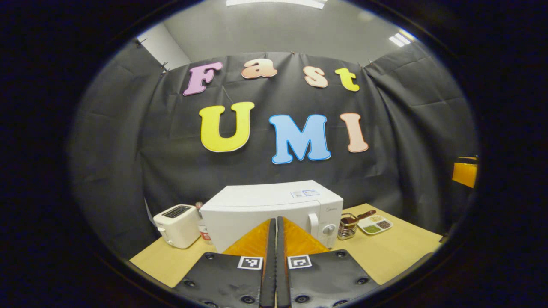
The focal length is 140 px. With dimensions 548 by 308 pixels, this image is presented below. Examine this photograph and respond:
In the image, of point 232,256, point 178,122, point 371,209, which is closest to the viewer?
point 232,256

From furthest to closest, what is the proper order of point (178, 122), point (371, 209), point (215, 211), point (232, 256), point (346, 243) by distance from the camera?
point (178, 122) → point (371, 209) → point (346, 243) → point (215, 211) → point (232, 256)

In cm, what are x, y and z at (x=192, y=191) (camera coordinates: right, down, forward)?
(-48.7, 23.2, 69.5)

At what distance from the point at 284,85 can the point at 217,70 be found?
0.55m

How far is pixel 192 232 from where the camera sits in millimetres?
461

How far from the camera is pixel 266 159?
783 millimetres

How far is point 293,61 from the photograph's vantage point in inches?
33.03

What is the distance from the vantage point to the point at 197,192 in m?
0.70

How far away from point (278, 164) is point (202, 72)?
3.323 feet

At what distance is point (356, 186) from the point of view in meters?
0.80

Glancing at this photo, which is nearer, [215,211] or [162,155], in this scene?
[215,211]

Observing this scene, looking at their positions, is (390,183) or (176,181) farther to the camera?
(390,183)

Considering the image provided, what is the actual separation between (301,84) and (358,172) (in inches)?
31.79

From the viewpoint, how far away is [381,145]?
2.721 ft

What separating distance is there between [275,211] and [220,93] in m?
0.86

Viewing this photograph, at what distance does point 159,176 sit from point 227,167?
1.657ft

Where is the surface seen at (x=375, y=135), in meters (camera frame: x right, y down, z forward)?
(0.796, -0.196, 0.844)

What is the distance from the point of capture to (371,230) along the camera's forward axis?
16.83 inches

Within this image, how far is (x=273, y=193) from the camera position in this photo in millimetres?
491

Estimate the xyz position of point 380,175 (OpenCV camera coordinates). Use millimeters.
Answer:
(808, 153, 797)

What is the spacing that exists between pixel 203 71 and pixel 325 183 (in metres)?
1.32

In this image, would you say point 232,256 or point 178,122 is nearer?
point 232,256

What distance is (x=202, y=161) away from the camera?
2.348 feet
